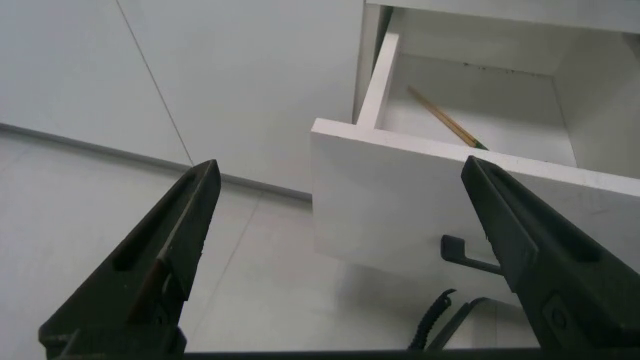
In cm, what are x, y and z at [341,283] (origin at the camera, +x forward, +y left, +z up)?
(73.4, -5.0, -21.9)

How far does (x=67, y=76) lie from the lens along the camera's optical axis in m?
0.65

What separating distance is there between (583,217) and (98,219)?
95.4 cm

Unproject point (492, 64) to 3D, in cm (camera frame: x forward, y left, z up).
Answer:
(61.9, -33.4, 23.6)

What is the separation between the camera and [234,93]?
0.57 meters

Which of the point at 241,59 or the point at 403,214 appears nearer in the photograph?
the point at 403,214

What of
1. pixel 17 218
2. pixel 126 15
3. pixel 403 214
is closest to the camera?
pixel 403 214

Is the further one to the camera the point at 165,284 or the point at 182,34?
the point at 182,34

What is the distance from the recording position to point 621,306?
67 millimetres

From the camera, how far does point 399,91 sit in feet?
1.90

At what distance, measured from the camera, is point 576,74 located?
514 millimetres

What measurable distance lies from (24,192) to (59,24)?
55.9 cm

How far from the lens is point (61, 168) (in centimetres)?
91.6

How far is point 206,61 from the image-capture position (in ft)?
1.75

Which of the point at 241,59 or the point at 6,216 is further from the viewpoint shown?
the point at 6,216

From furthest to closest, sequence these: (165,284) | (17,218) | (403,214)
(17,218) > (403,214) > (165,284)

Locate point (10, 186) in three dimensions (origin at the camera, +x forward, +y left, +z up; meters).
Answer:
(0.877, 0.848, 0.002)

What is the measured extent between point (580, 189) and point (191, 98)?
0.60m

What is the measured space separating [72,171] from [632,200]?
1.15m

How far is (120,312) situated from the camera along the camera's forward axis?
0.223 ft

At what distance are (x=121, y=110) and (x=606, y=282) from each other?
80.8 centimetres

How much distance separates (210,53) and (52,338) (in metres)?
0.53

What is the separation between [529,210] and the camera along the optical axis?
98 mm
